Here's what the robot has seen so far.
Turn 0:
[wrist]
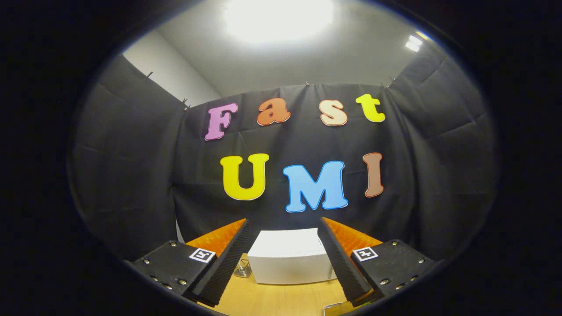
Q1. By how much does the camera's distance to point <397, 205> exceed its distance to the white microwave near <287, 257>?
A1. My estimate is 27.3 cm.

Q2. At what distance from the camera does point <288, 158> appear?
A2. 80.4 cm from the camera.

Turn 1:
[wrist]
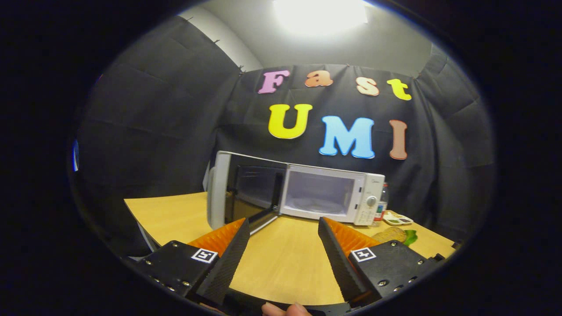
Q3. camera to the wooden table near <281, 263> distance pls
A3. Estimated at 23.3 cm.

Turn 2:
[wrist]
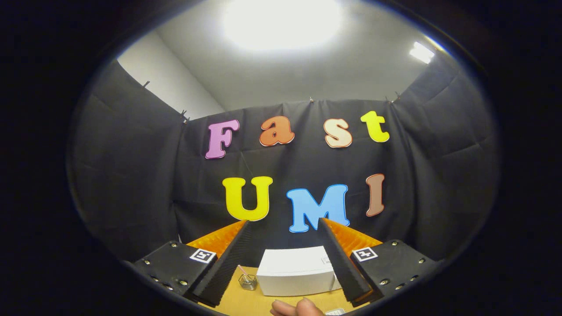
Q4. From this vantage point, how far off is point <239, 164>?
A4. 85.6 cm or so.

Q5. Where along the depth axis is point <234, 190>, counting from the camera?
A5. Close to 79.8 cm.

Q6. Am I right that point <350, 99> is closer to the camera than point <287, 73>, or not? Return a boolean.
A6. true

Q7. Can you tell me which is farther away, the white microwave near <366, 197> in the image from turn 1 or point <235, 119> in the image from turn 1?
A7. Point <235, 119> in the image from turn 1 is the more distant one.

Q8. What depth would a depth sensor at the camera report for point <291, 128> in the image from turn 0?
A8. Roughly 85.2 cm.

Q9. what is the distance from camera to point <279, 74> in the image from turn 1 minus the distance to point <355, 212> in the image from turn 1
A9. Point <279, 74> in the image from turn 1 is 60.2 cm farther back.

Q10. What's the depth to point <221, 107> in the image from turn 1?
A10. 109.3 cm or so.

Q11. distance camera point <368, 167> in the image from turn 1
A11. About 75.8 cm.

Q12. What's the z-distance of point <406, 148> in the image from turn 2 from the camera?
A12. About 74.7 cm from the camera.

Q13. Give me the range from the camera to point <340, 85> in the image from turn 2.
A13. 199.1 cm.

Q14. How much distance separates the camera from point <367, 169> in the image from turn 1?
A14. Roughly 75.9 cm.

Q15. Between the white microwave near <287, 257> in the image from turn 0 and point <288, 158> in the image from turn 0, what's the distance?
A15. About 57.4 cm.

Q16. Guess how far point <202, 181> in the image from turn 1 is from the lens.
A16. It's 101.4 cm away.

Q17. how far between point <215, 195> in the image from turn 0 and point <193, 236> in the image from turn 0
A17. My estimate is 43.3 cm.

